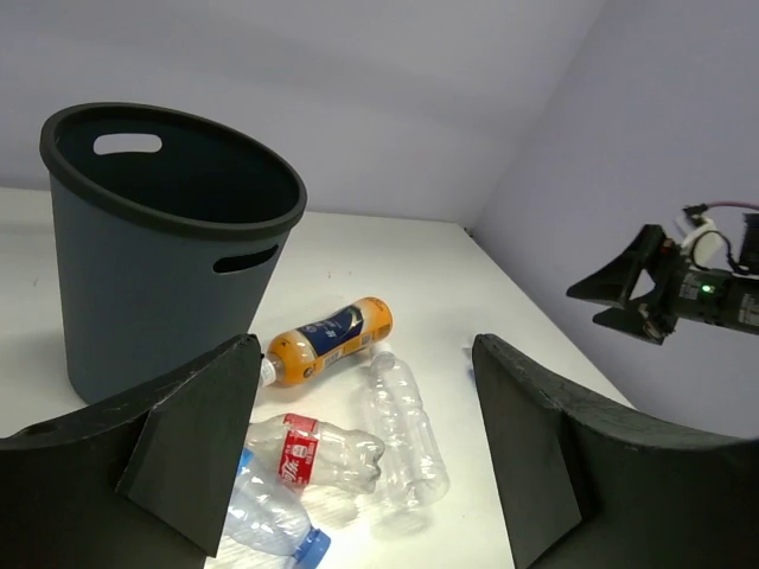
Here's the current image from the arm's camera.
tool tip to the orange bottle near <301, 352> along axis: 0.191 meters
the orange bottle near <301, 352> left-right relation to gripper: left
